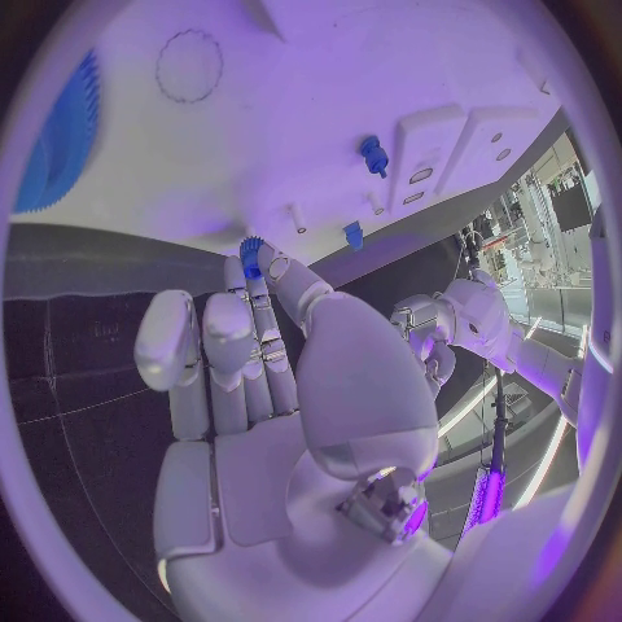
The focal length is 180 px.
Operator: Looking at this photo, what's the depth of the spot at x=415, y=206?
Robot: ~19cm
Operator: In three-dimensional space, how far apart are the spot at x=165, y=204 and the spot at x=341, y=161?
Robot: ~11cm
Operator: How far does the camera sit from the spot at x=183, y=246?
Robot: ~12cm
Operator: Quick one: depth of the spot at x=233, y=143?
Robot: ~7cm
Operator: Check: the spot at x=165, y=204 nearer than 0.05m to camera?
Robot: nope
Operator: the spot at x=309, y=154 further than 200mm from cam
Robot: nope
